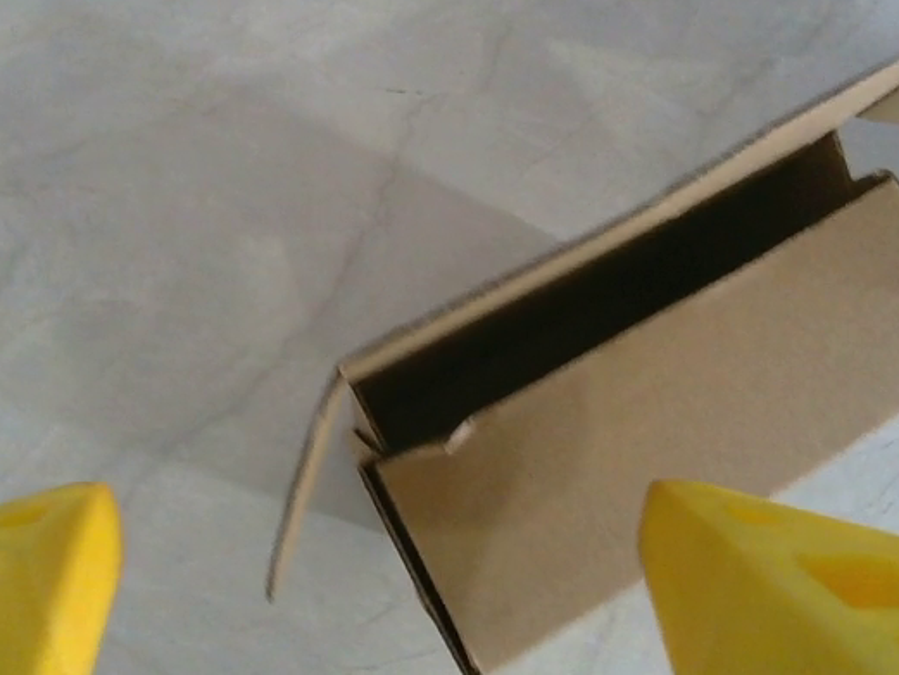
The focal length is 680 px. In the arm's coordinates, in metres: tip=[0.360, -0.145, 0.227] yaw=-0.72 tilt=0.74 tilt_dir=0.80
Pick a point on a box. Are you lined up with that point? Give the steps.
Box: at (722, 337)
Where the gripper would land if lowered vertically: (365, 497)
Gap right in the image ≈ 0.080 m
Gap up in the image ≈ 0.034 m
Image right, in the arm's axes = (cos(yaw), sin(yaw)) = (cos(-0.72), sin(-0.72)) = (0.752, -0.659)
Image up, in the arm's axes = (-sin(yaw), cos(yaw)) = (0.659, 0.752)
Move = gap right × image right + gap up × image up = 0.080 × (0.752, -0.659) + 0.034 × (0.659, 0.752) = (0.083, -0.027) m
New position = tip + move = (0.360, -0.145) + (0.083, -0.027) = (0.443, -0.172) m
Distance to move = √(0.083² + (-0.027)²) = 0.087 m
Lined up (within 0.02 m)? 0.087 ≥ 0.02, so no
